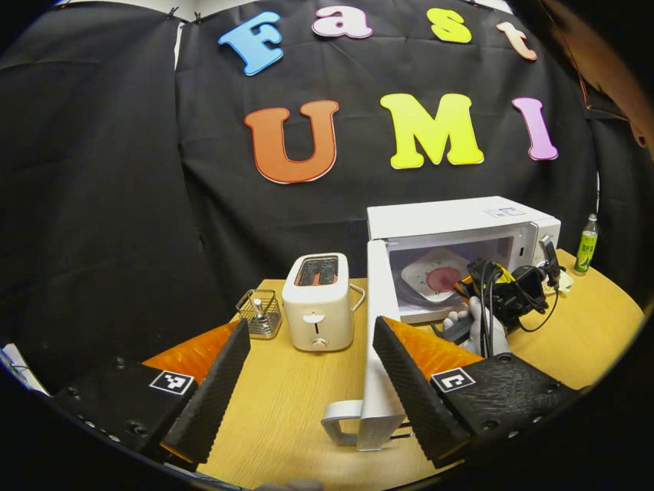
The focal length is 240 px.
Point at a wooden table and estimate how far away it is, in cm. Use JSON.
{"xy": [289, 399], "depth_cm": 30.2}
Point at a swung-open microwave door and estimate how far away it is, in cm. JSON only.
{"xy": [382, 291], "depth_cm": 24.5}
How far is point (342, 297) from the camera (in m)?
0.392
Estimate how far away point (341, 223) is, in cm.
77.0
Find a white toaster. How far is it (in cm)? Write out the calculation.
Position in the image: (318, 299)
Endpoints: (283, 306), (350, 300)
Apparent size = sqrt((350 - 283)**2 + (306 - 300)**2) = 67 px
Physical size ~ 11.5 cm
Distance = focal length * physical size / apparent size = 240 * 11.5 / 67 = 41.2 cm
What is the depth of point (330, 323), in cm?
39.6
